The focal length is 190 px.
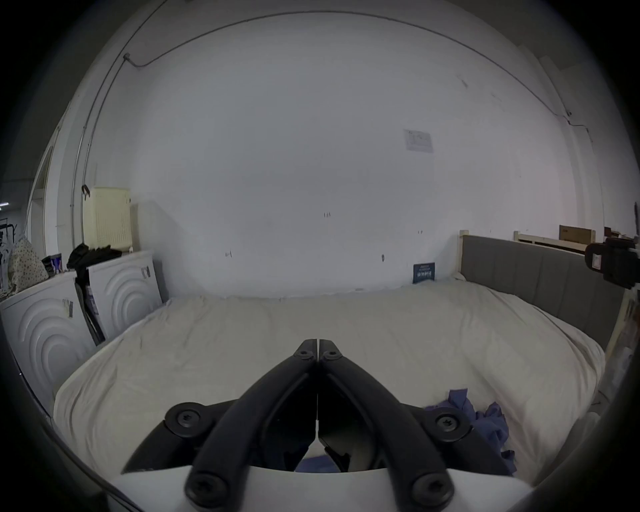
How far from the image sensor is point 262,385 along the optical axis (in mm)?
61

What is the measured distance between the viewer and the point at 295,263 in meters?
0.979

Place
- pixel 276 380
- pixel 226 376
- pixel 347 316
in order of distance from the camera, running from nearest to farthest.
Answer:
pixel 276 380, pixel 226 376, pixel 347 316

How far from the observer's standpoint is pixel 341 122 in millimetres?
855

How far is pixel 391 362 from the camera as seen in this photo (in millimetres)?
458

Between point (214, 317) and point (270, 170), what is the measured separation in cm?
76.6

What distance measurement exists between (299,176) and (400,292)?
30.73 inches

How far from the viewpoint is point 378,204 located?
3.101 ft

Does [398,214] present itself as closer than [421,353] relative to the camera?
No

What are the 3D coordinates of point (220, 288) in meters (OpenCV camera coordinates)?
(-0.572, 0.179, 0.977)

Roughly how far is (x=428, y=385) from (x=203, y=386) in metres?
0.585

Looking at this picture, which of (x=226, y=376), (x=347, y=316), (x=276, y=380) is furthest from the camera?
(x=347, y=316)

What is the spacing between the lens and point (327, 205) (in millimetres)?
934

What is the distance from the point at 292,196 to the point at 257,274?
0.445m

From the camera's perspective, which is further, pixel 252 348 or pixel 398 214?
pixel 398 214

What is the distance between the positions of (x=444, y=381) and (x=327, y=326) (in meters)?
0.446

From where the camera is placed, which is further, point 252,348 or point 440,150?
point 440,150

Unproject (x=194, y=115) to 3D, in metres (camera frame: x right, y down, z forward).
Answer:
(-0.764, -0.859, 0.765)

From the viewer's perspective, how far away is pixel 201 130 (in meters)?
0.797

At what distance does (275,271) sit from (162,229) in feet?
2.451

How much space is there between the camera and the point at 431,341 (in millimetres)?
512

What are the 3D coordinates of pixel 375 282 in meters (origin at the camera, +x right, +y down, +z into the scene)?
(0.306, 0.144, 1.026)

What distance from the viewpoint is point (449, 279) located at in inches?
35.73
